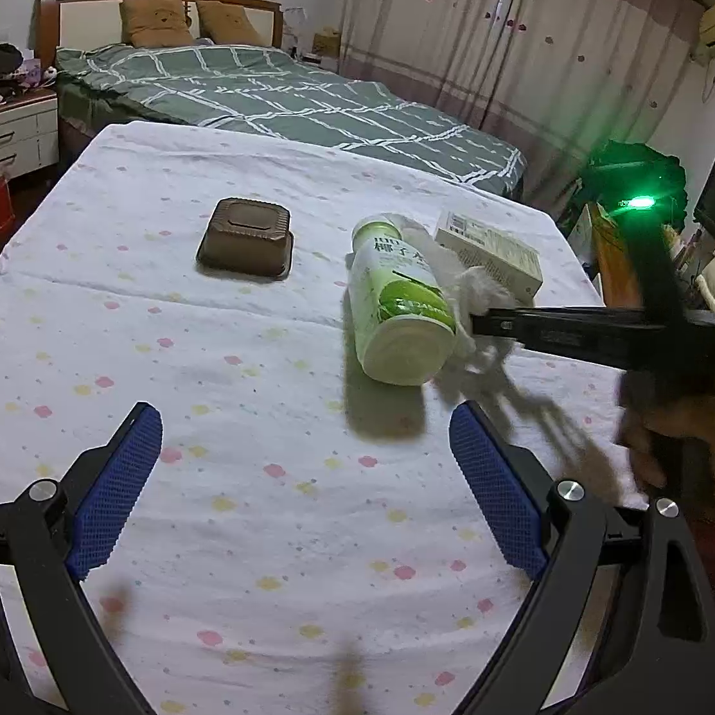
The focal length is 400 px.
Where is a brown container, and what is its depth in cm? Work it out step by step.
Location: (248, 236)
Edges: (207, 229), (292, 244)
Size in pixels = √((292 − 207)² + (244 − 229)²) = 86 px
Real size ≈ 6.3 cm
Distance = focal length × real size ÷ size in pixels = 400 × 6.3 ÷ 86 = 29.3 cm
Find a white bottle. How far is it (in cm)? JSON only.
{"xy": [402, 314], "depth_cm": 20.2}
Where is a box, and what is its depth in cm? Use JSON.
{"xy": [513, 262], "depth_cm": 33.8}
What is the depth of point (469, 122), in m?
2.67
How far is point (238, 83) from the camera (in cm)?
161.5
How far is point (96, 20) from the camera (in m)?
1.52
